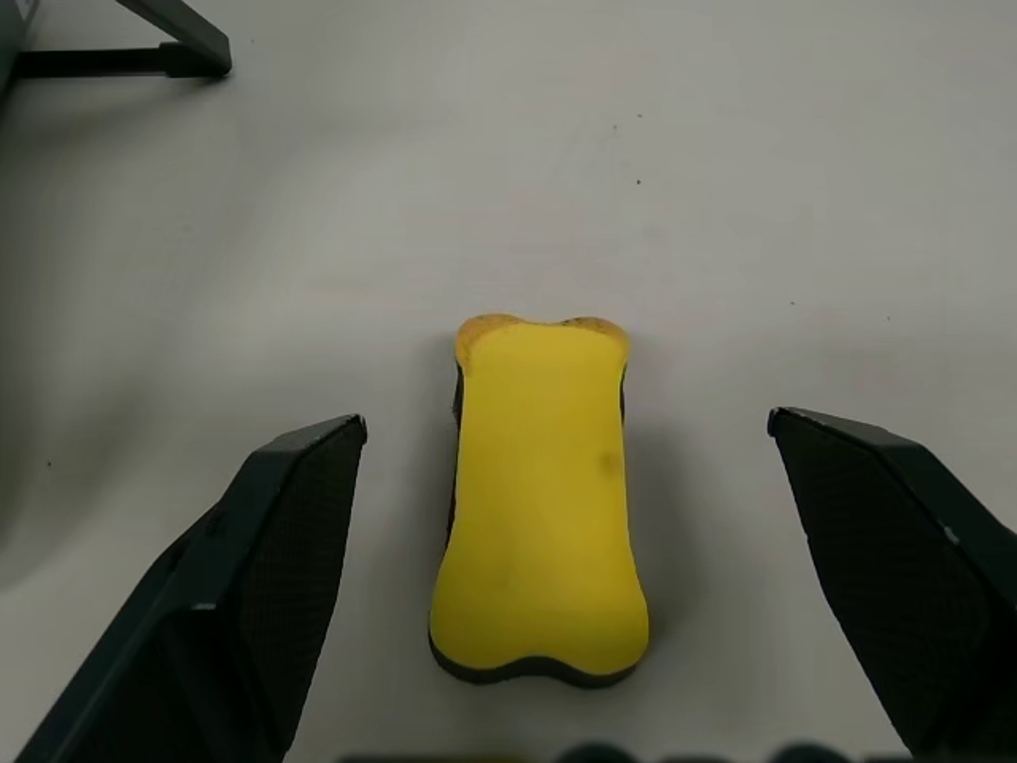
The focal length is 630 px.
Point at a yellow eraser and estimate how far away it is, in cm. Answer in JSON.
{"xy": [537, 592], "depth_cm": 10.3}
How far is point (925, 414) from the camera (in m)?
0.138
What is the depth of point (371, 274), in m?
0.159
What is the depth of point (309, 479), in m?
0.079
